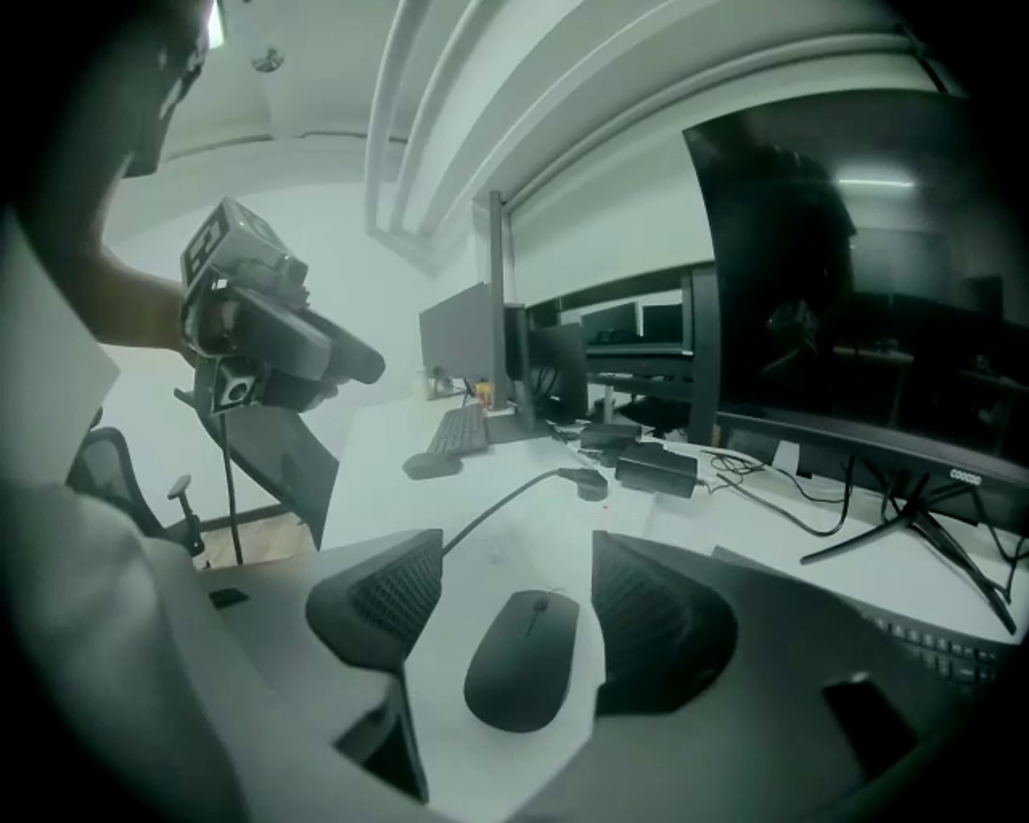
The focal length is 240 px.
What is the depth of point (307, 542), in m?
1.19
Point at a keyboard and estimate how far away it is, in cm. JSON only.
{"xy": [459, 436], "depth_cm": 55.3}
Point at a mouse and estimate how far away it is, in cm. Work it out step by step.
Pixel: (423, 466)
Opposite edges: (402, 466), (462, 466)
Span in pixels = 462 - 402 = 60 px
Physical span ≈ 10.8 cm
Depth = focal length · physical span / span in pixels = 240 · 10.8 / 60 = 43.2 cm
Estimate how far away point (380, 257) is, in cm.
153.6
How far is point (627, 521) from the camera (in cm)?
22.3
